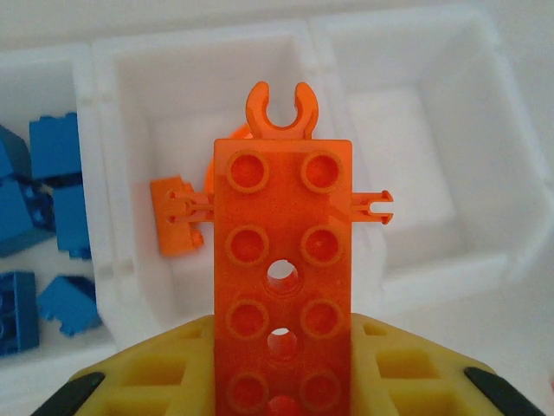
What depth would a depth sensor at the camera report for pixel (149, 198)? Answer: Roughly 20.2 cm.
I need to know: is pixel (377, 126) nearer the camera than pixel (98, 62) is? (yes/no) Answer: No.
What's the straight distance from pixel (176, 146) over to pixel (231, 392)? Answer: Roughly 21.3 cm.
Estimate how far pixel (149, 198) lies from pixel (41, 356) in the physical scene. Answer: Roughly 10.3 cm.
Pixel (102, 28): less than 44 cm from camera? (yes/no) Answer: Yes.
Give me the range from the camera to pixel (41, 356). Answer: Roughly 18.3 cm.
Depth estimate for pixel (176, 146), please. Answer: Roughly 24.8 cm.
